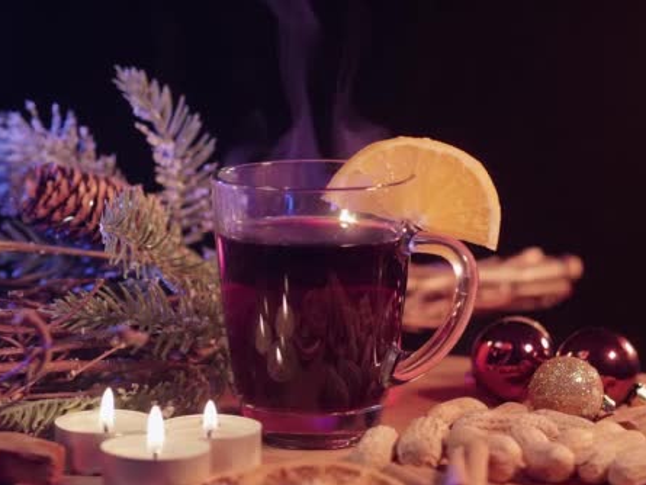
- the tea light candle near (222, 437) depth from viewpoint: 690 millimeters
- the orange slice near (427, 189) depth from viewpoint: 779 millimeters
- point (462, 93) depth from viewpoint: 1161 millimeters
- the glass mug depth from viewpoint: 736 millimeters
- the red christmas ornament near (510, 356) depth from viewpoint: 800 millimeters
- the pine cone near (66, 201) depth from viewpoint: 872 millimeters
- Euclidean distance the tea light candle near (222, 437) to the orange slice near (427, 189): 149 millimeters
